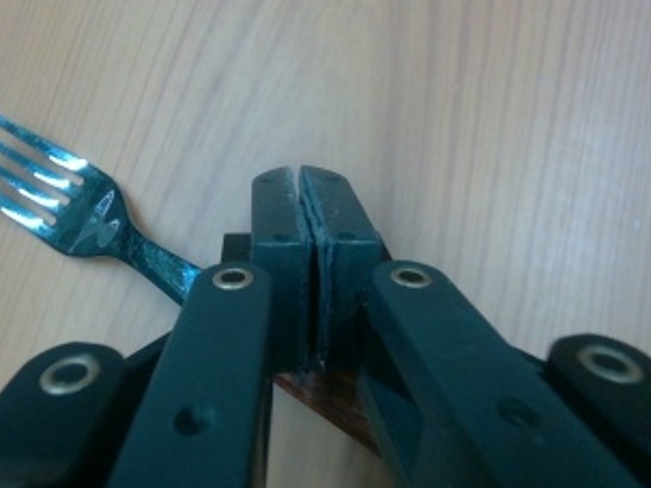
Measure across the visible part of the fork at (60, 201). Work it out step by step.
Actual size ≈ 2.4 cm
Edges: (38, 235), (86, 161)
Size in pixels = √((86 - 38)² + (235 - 161)²) = 88 px
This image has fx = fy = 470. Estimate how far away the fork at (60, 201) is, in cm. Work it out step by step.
Distance = focal length × actual size / size in pixels = 470 × 2.4 / 88 = 12.8 cm
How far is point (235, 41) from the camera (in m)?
0.131
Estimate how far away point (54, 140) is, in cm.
13.5
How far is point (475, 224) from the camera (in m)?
0.103
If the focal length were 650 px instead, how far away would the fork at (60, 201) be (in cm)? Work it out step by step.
Distance = focal length × actual size / size in pixels = 650 × 2.4 / 88 = 17.7 cm
